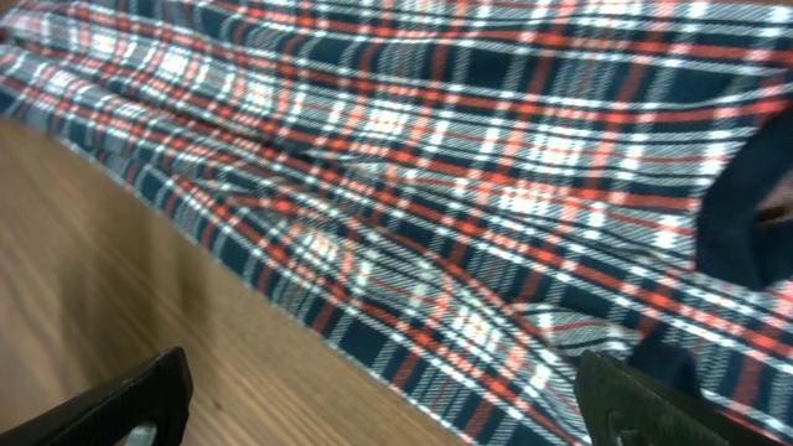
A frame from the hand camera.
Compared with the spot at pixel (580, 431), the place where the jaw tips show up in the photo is higher.
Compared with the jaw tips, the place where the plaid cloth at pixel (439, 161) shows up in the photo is higher.
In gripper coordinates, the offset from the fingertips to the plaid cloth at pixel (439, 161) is 2.3 cm to the right, 1.4 cm up and 12.7 cm forward.
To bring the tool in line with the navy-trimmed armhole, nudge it right.
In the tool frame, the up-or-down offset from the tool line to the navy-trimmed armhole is 0.5 cm up.
